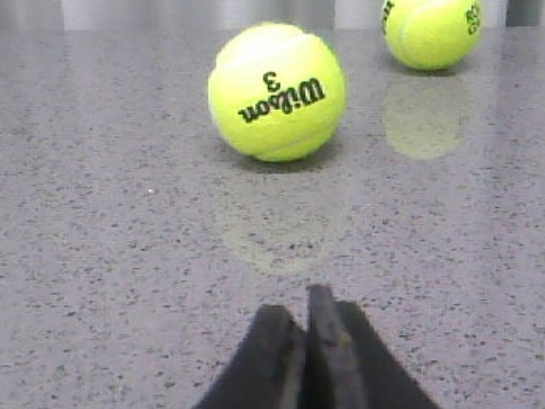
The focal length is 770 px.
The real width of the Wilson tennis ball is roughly sixty-nine millimetres.
